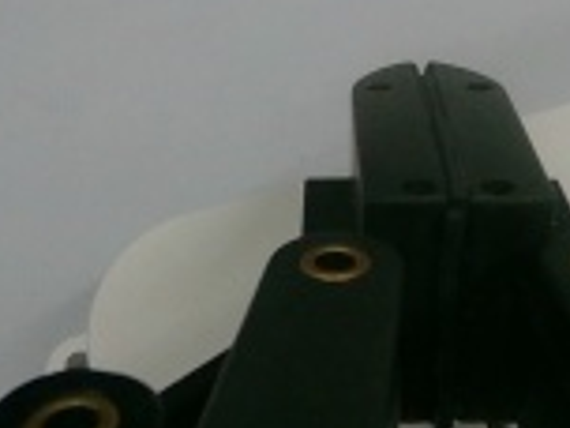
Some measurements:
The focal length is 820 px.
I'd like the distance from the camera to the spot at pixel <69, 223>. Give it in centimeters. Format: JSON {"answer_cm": 15.4}
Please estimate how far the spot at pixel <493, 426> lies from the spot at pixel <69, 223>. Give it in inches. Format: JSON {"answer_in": 3.7}
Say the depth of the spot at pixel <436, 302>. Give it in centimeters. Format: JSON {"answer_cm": 8.4}
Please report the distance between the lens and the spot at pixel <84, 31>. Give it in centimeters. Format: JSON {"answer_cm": 17.7}
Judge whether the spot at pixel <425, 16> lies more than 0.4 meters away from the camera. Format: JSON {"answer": false}
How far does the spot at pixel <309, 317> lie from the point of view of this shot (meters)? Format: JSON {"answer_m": 0.070}
